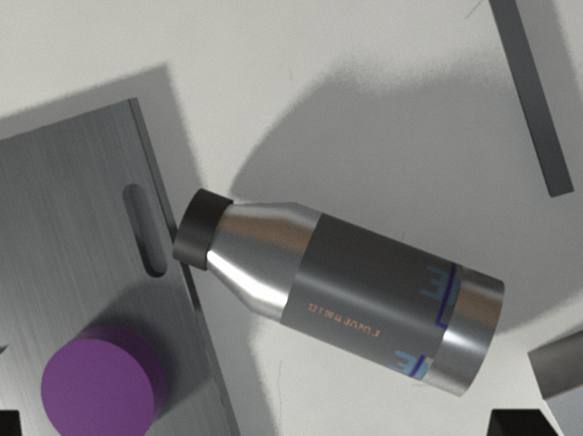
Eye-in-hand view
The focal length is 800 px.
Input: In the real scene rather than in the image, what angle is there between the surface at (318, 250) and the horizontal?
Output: 38°
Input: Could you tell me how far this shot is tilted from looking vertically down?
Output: 15°
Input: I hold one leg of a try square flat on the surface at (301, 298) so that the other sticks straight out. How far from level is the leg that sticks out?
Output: 81°
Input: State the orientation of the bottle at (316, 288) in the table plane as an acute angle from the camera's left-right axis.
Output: 20°
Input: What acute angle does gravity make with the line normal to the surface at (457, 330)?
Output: 16°
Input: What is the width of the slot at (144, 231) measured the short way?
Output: 10 mm
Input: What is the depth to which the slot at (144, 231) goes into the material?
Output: 8 mm
